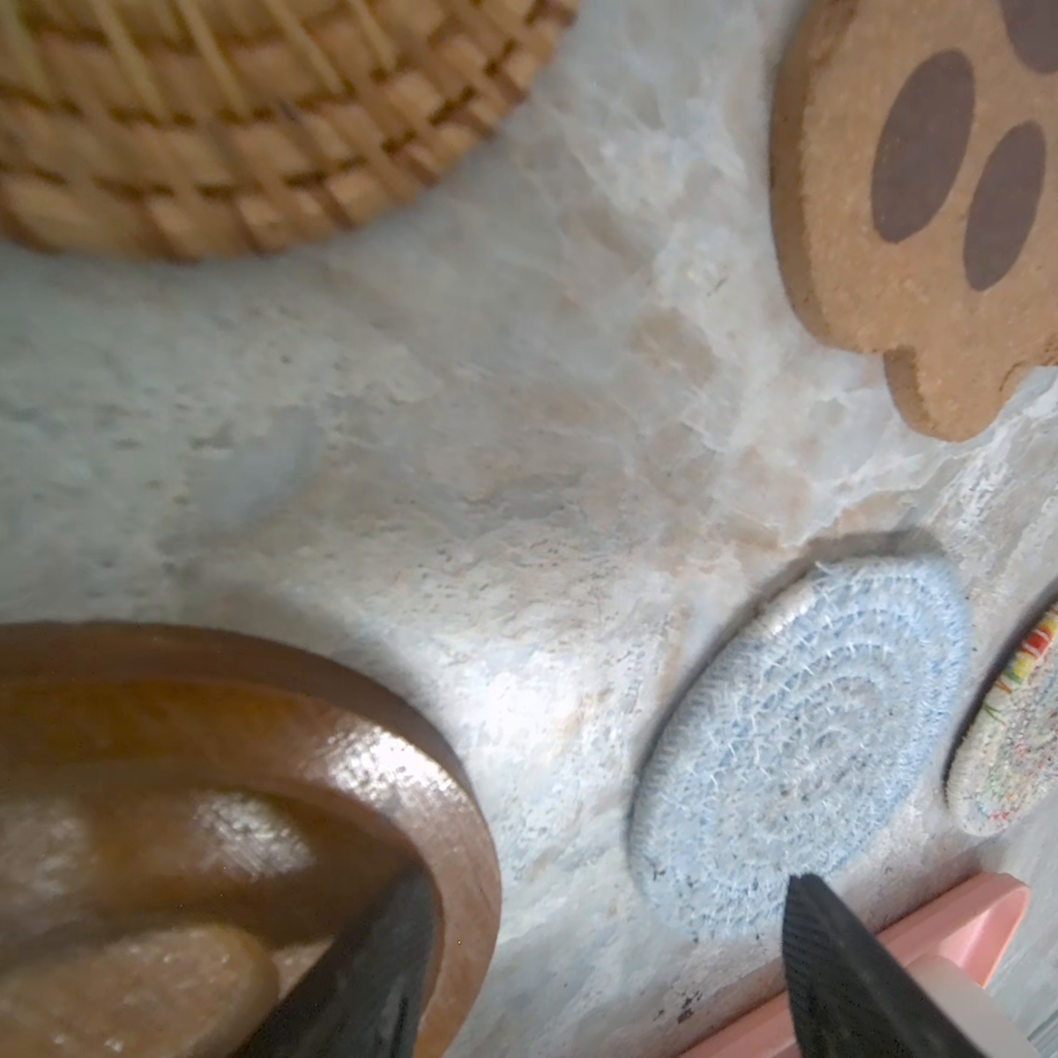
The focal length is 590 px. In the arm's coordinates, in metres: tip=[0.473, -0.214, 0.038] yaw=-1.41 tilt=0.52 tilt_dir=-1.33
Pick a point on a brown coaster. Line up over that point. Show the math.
Brown coaster: at (984, 134)
Spot straight below the gripper: (540, 795)
Offset right in the image ≈ 0.080 m
Offset up in the image ≈ 0.105 m
Image right, in the arm's axes = (cos(yaw), sin(yaw)) = (cos(-1.41), sin(-1.41)) = (0.160, -0.987)
Image up, in the arm's axes = (-sin(yaw), cos(yaw)) = (0.987, 0.160)
Move = offset right × image right + offset up × image up = 0.080 × (0.160, -0.987) + 0.105 × (0.987, 0.160) = (0.116, -0.062) m
Target = tip + move = (0.473, -0.214) + (0.116, -0.062) = (0.589, -0.276) m
Distance to move = √(0.116² + (-0.062)²) = 0.132 m
Lined up before moving (within 0.02 m)? 0.132 ≥ 0.02, so no
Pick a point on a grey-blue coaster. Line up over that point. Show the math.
Grey-blue coaster: at (801, 736)
Spot straight below the gripper: (540, 795)
Offset right in the image ≈ 0.063 m
Offset up in the image ≈ -0.008 m (measured in the arm's xy plane; from this camera angle, the point appears above the landing spot)
Image right, in the arm's axes = (cos(yaw), sin(yaw)) = (cos(-1.41), sin(-1.41)) = (0.160, -0.987)
Image up, in the arm's axes = (-sin(yaw), cos(yaw)) = (0.987, 0.160)
Move = offset right × image right + offset up × image up = 0.063 × (0.160, -0.987) + (-0.008) × (0.987, 0.160) = (0.002, -0.063) m
Target = tip + move = (0.473, -0.214) + (0.002, -0.063) = (0.475, -0.277) m
Distance to move = √(0.002² + (-0.063)²) = 0.063 m
Lined up before moving (within 0.02 m)? 0.063 ≥ 0.02, so no
